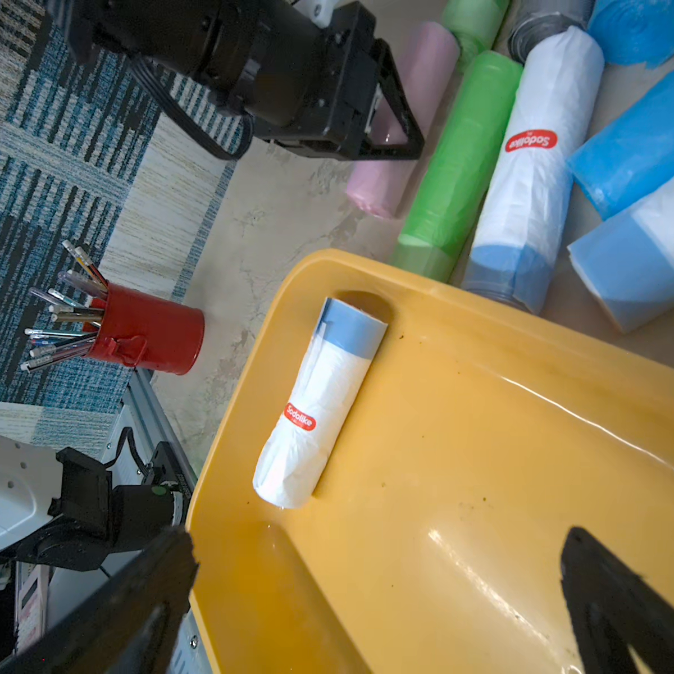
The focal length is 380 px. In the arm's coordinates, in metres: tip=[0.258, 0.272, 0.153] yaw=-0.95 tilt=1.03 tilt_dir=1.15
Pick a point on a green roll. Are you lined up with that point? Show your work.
Green roll: at (441, 221)
Where the gripper would land if it went straight down: (551, 522)
Error right in the image ≈ -0.033 m
Error up in the image ≈ 0.170 m
Image right, in the arm's axes = (cos(yaw), sin(yaw)) = (cos(-0.95), sin(-0.95)) = (0.582, -0.813)
Image up, in the arm's axes = (-sin(yaw), cos(yaw)) = (0.813, 0.582)
Move = error right × image right + error up × image up = -0.033 × (0.582, -0.813) + 0.170 × (0.813, 0.582) = (0.119, 0.126) m
New position = tip + move = (0.258, 0.272) + (0.119, 0.126) = (0.377, 0.398) m
Length of the move = √(0.119² + 0.126²) = 0.173 m
Lined up (within 0.02 m)? 0.173 ≥ 0.02, so no
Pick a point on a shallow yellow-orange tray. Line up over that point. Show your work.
Shallow yellow-orange tray: at (515, 433)
Where the gripper would land if it went straight down: (551, 522)
Error right in the image ≈ -0.013 m
Error up in the image ≈ 0.042 m
Image right, in the arm's axes = (cos(yaw), sin(yaw)) = (cos(-0.95), sin(-0.95)) = (0.582, -0.813)
Image up, in the arm's axes = (-sin(yaw), cos(yaw)) = (0.813, 0.582)
Move = error right × image right + error up × image up = -0.013 × (0.582, -0.813) + 0.042 × (0.813, 0.582) = (0.027, 0.035) m
New position = tip + move = (0.258, 0.272) + (0.027, 0.035) = (0.285, 0.307) m
Length of the move = √(0.027² + 0.035²) = 0.044 m
Already lined up (within 0.02 m)? 0.044 ≥ 0.02, so no
